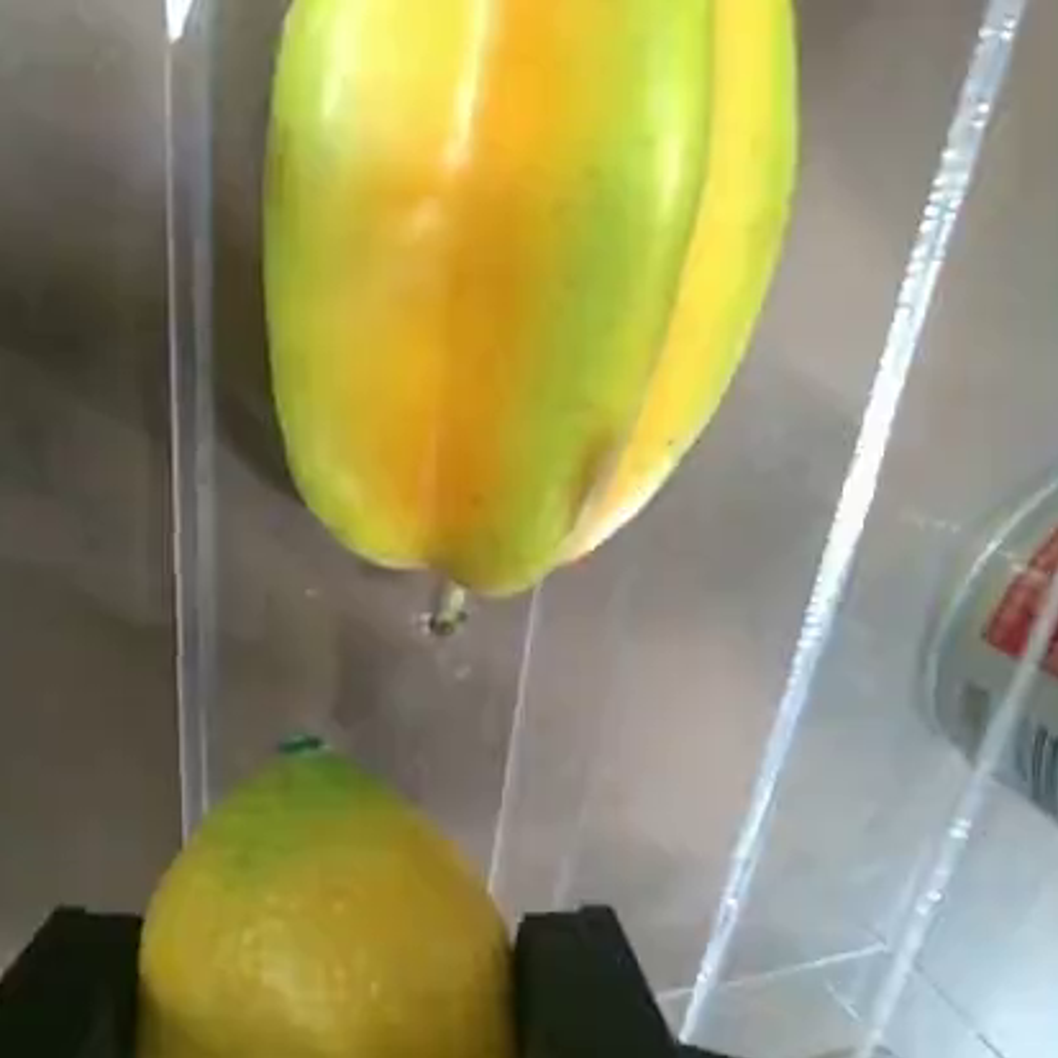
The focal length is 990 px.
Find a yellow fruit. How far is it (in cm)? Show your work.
Pixel: (326, 1056)
Edge pixels: (142, 988), (508, 988)
Size in pixels = 508 - 142 = 366 px
Actual size ~ 4.7 cm
Distance = focal length * actual size / size in pixels = 990 * 4.7 / 366 = 12.7 cm
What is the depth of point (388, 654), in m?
0.201
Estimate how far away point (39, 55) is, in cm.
13.6
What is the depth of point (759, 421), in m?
0.205
